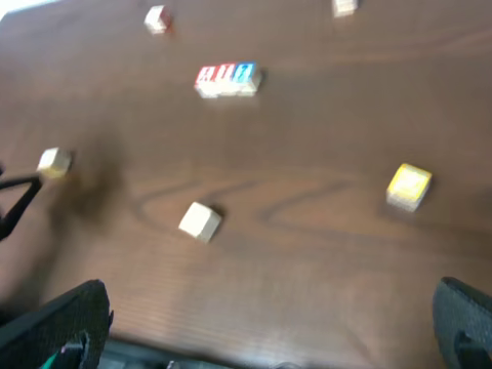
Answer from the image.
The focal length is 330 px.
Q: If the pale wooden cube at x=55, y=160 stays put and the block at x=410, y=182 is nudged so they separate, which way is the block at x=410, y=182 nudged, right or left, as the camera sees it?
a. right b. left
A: a
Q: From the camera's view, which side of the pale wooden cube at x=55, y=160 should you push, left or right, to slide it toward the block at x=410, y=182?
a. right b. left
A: b
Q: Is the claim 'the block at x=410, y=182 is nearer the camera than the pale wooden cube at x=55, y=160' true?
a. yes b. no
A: a
